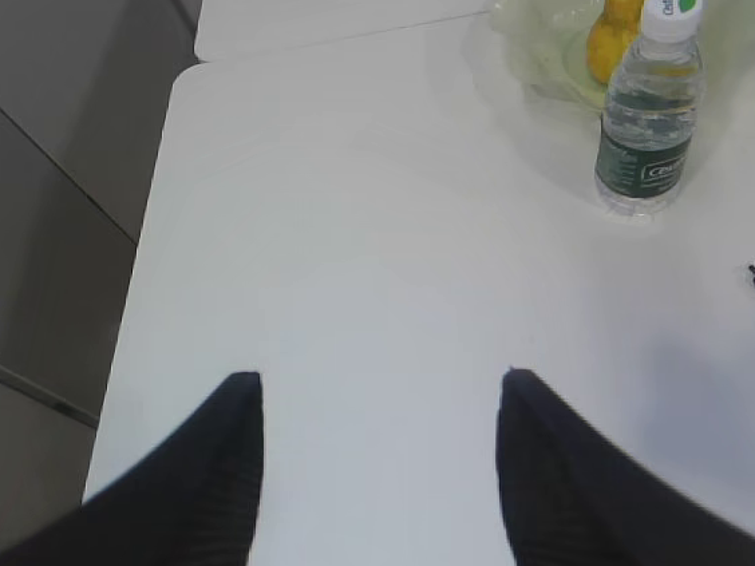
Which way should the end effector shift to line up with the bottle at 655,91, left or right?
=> right
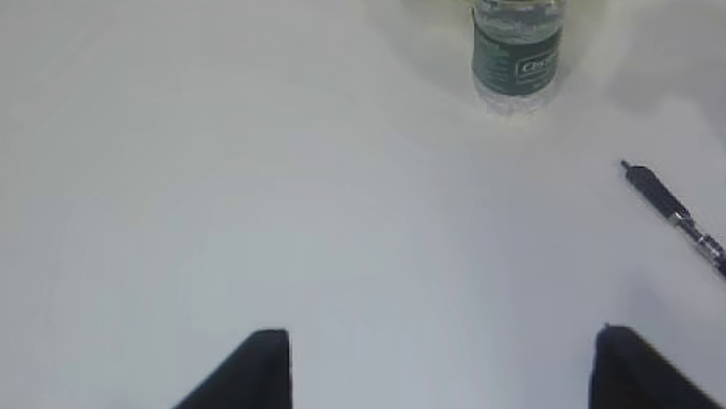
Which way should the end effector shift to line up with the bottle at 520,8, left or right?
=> right
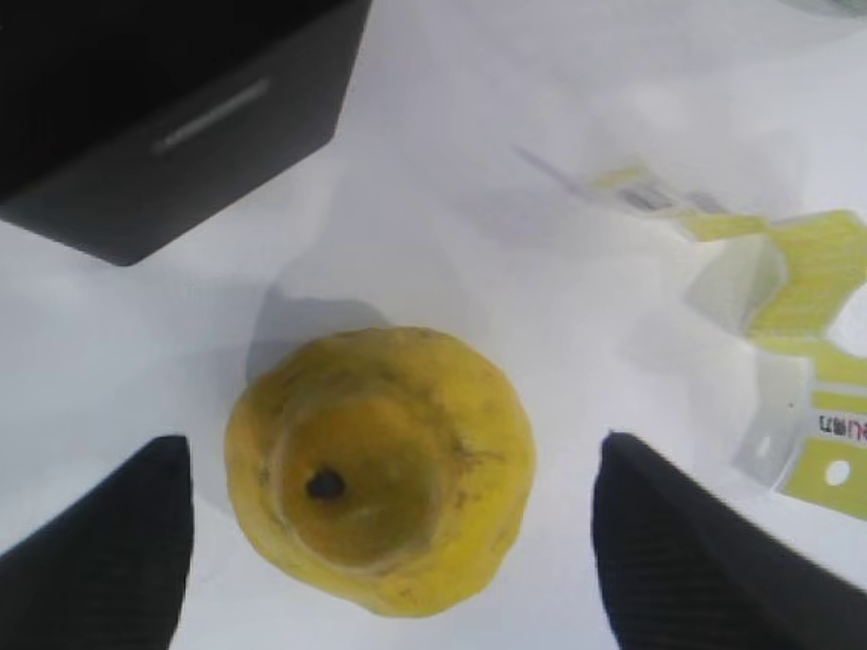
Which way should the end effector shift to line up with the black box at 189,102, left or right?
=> left
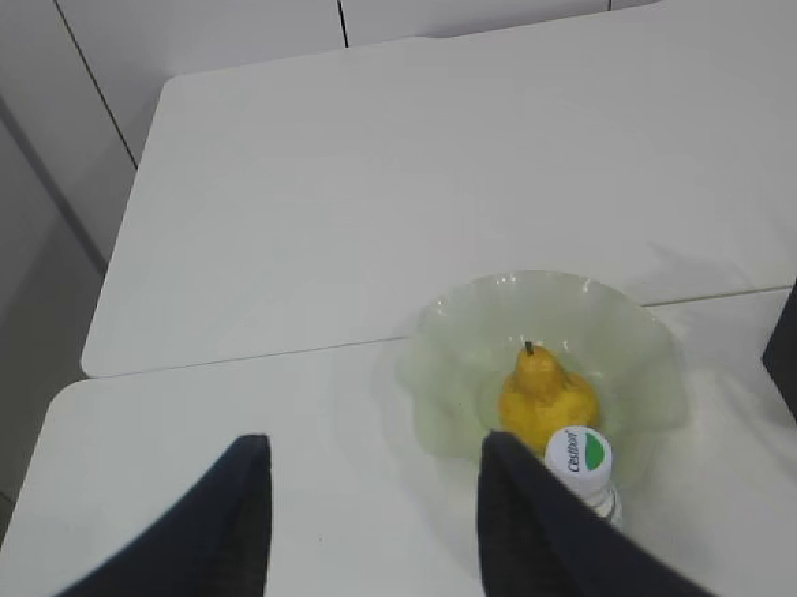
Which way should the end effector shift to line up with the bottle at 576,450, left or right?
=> right
